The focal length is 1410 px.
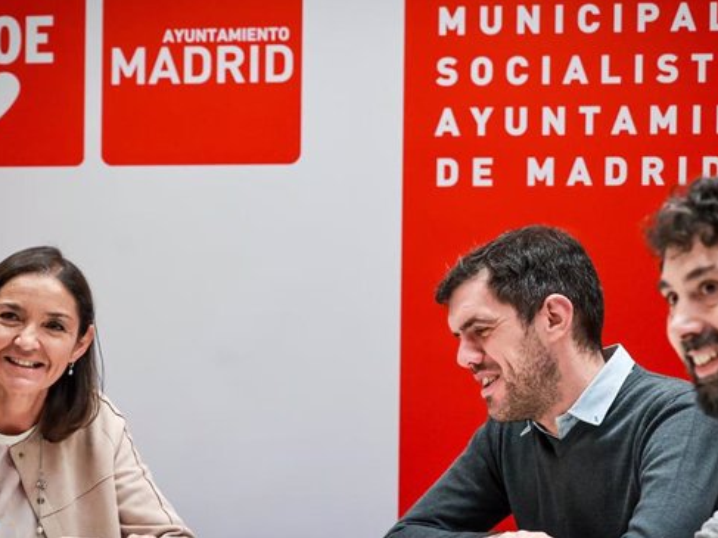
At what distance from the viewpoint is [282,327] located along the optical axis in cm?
393

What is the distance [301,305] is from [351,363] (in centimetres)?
21

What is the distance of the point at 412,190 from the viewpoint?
154 inches

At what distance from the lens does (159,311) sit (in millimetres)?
3987

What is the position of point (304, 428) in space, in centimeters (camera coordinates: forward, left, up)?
(393, 15, -44)

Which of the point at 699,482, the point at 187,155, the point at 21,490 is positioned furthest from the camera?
the point at 187,155

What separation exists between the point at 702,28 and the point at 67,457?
79.3 inches

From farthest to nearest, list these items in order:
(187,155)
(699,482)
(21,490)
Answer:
(187,155)
(21,490)
(699,482)

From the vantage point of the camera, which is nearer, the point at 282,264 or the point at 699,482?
the point at 699,482

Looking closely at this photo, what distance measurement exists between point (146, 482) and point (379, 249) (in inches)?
36.4

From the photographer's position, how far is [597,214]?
383cm

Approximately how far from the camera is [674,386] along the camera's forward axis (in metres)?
2.95

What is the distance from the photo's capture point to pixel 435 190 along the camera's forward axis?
3.89 meters

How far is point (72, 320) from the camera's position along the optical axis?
11.5 ft

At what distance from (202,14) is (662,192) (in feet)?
4.52

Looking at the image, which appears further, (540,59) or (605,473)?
(540,59)

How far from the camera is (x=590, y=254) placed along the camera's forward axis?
12.5 ft

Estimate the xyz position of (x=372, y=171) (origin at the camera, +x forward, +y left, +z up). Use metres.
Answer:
(3.92, -0.04, 0.27)

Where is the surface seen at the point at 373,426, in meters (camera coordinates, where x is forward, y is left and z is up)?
(3.91, -0.04, -0.44)

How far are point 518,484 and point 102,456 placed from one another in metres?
1.03

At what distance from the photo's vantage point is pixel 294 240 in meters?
3.95

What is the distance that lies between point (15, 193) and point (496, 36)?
1439 mm

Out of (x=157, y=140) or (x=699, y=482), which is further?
(x=157, y=140)
